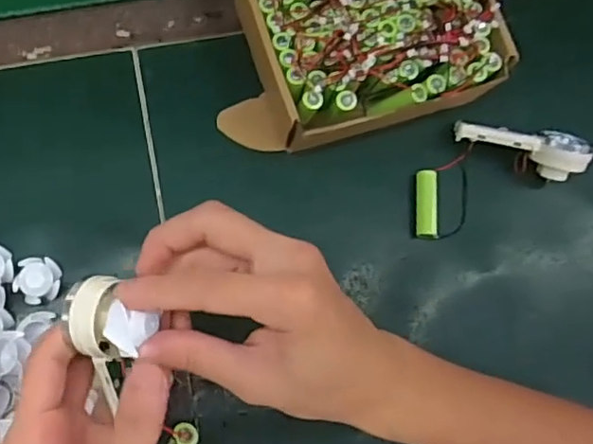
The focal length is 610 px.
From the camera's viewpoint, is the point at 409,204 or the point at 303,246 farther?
the point at 409,204

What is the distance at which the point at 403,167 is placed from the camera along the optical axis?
1.615 feet

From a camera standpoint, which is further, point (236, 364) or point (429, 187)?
point (429, 187)

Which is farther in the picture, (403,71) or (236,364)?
(403,71)

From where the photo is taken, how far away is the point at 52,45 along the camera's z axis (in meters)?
0.46

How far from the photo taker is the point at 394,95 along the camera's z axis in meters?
0.46

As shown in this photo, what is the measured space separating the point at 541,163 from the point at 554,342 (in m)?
0.13

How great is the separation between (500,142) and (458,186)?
43 millimetres

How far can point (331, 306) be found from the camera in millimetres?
286

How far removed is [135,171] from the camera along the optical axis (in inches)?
18.03

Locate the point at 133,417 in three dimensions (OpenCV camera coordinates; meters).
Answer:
(-0.071, 0.085, 0.258)

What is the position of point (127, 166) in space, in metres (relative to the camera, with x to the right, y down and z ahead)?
(-0.132, -0.044, 0.457)

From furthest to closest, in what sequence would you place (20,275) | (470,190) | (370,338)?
1. (470,190)
2. (20,275)
3. (370,338)

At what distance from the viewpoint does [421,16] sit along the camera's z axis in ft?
1.50

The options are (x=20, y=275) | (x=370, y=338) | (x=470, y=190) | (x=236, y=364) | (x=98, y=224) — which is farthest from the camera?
(x=470, y=190)

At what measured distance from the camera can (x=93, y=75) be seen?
45.0cm

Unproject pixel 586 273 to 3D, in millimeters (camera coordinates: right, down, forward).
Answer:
(205, 36, 492)

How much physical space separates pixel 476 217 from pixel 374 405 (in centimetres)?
22.2

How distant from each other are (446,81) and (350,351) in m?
0.23

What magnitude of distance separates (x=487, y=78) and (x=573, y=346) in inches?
7.90

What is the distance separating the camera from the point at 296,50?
0.43 metres

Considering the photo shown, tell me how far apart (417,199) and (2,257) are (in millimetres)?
310

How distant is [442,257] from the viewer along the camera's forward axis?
18.68 inches
